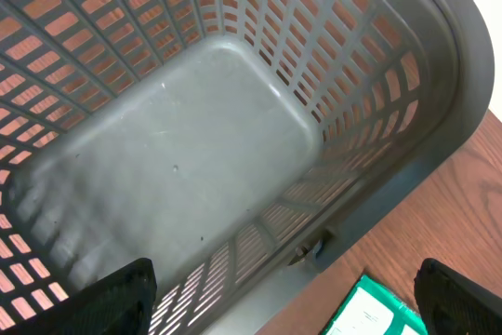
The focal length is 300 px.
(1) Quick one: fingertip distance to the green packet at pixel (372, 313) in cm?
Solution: Around 37.2 cm
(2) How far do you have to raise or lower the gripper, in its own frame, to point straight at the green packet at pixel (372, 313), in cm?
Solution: Down 28.4 cm
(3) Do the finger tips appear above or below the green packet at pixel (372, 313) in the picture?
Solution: Above
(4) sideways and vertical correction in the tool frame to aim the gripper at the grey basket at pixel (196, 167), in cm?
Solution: Left 11.9 cm and down 10.7 cm
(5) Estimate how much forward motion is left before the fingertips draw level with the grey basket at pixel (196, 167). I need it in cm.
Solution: Around 29.4 cm
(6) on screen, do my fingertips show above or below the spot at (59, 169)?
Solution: Below
